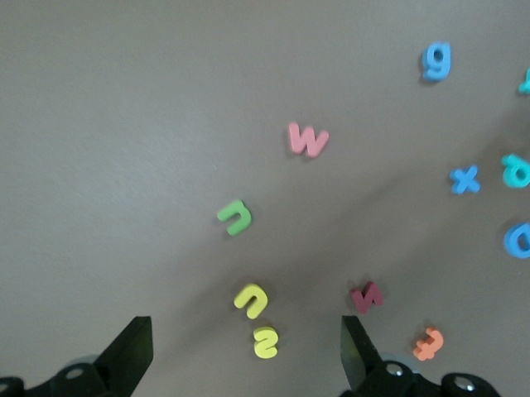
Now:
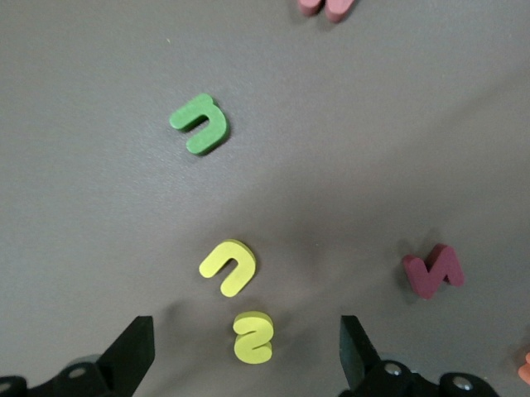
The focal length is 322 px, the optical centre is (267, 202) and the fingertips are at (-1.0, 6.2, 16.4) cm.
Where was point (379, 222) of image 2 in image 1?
[336, 270]
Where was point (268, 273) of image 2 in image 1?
[274, 303]
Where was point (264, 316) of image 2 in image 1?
[272, 329]
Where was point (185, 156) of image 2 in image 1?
[225, 235]
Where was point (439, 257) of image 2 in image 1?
[369, 289]
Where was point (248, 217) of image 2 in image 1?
[262, 270]
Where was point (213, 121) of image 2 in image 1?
[243, 216]
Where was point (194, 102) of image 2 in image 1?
[231, 204]
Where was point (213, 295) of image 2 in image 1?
[241, 318]
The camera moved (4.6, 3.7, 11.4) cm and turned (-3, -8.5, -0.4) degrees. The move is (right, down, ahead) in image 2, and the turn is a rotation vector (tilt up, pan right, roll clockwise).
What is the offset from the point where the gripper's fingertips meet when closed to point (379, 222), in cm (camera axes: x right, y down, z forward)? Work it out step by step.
In image 1: (336, 270)
Lens distortion: small
Without the rotation = (336, 270) rotated by (3, 8.5, 0.4) degrees = (387, 256)
Parallax in y = 256 - 222 = 34 px
Pixels from centre = 256 - 202 = 54 px
Depth = (focal length · move down - pixels from centre · move ahead) / parallax = (322 · 3.7 - 54 · 11.4) / 34 = (1191.4 - 615.6) / 34 = 575.8 / 34 = 16.9 cm
Right of the camera = (x - centre x) · depth / focal length = (379 - 267) · 16.9 / 322 = 5.9 cm
Down from the camera = (y - centre y) · depth / focal length = (222 - 202) · 16.9 / 322 = 1.0 cm
Offset = (right, down, depth) - fingertips = (5.9, 1.0, 16.9) - (-1.0, 6.2, 16.4) = (6.9, -5.2, 0.5) cm
Would closing now pinch that exact spot? no
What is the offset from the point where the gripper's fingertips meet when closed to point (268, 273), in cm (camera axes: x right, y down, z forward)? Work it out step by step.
In image 1: (274, 303)
Lens distortion: small
Without the rotation = (274, 303) rotated by (3, 8.5, 0.4) degrees = (321, 286)
Parallax in x = 321 - 268 = 53 px
Pixels from centre = 321 - 267 = 54 px
Depth = (focal length · move right - pixels from centre · move ahead) / parallax = (322 · 4.6 - 54 · 11.4) / 53 = (1481.2 - 615.6) / 53 = 865.6 / 53 = 16.3 cm
Right of the camera = (x - centre x) · depth / focal length = (268 - 267) · 16.3 / 322 = 0.1 cm
Down from the camera = (y - centre y) · depth / focal length = (273 - 202) · 16.3 / 322 = 3.6 cm
Offset = (right, down, depth) - fingertips = (0.1, 3.6, 16.3) - (-1.0, 6.2, 16.4) = (1.1, -2.6, -0.1) cm
Would closing now pinch that exact spot? no
